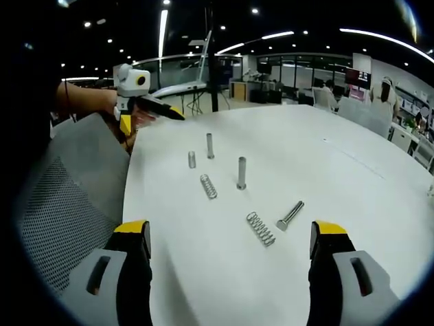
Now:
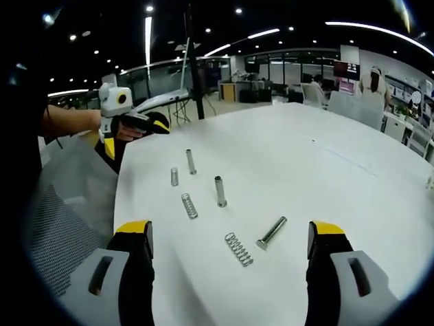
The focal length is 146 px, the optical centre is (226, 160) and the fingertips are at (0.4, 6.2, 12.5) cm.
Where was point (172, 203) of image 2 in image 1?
[189, 184]
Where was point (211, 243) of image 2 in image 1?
[231, 223]
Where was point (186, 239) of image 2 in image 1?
[204, 219]
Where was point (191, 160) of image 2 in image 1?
[210, 144]
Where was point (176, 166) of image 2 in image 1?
[194, 150]
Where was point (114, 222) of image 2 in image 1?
[124, 201]
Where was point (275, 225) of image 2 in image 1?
[295, 208]
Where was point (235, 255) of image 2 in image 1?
[257, 235]
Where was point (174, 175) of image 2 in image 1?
[192, 158]
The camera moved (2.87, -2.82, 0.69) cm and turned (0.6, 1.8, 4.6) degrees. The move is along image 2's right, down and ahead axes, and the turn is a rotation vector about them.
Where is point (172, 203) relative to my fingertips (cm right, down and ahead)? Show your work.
Same point in image 1: (189, 184)
Lens distortion: too large to triangulate
Depth by eye ≈ 25.0 cm
Right of the camera ≈ -10.1 cm
Down from the camera ≈ 8.0 cm
From the fingertips = (right, down, depth) - fingertips = (-10.1, 8.0, 25.0) - (0.4, 6.2, 12.5) = (-10.5, 1.8, 12.5) cm
Would the fingertips close on that exact spot? no
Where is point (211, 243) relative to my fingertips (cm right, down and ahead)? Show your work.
Same point in image 1: (231, 223)
Lens distortion: too large to triangulate
Depth by eye ≈ 17.9 cm
Right of the camera ≈ -2.0 cm
Down from the camera ≈ 11.7 cm
From the fingertips = (right, down, depth) - fingertips = (-2.0, 11.7, 17.9) - (0.4, 6.2, 12.5) = (-2.4, 5.5, 5.4) cm
Would the fingertips close on that exact spot? no
